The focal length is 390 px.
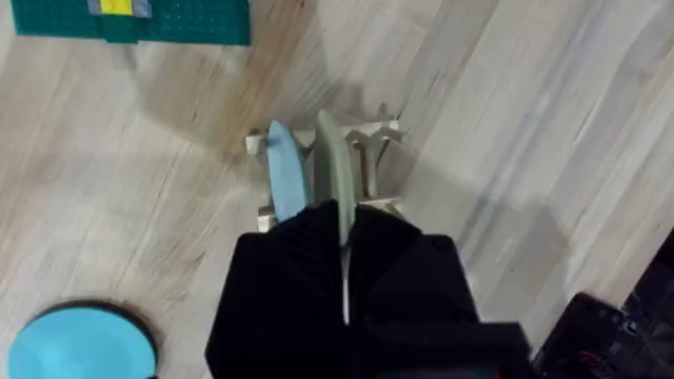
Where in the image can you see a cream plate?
[329, 167]

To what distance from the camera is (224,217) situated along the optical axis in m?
0.331

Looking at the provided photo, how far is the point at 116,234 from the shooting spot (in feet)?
1.043

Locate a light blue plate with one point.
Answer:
(284, 173)

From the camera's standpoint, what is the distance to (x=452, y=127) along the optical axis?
0.349 m

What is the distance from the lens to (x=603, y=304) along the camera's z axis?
0.425 m

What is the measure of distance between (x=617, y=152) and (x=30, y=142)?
523 millimetres

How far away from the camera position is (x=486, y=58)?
0.339m

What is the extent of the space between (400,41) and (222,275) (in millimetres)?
255

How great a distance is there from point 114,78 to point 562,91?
385mm

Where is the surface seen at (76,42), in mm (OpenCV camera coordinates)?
(-193, -103, 279)

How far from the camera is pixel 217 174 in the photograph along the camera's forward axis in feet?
1.052

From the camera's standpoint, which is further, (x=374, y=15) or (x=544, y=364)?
(x=544, y=364)

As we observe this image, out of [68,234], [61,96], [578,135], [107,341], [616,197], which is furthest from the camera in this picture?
[616,197]

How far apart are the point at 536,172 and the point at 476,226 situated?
7.9 centimetres

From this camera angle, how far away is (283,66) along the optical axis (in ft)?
1.016

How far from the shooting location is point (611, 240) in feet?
1.362

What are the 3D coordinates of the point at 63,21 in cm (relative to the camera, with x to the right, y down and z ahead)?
(-19.7, -11.6, 27.3)

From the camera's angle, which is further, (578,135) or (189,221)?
(578,135)
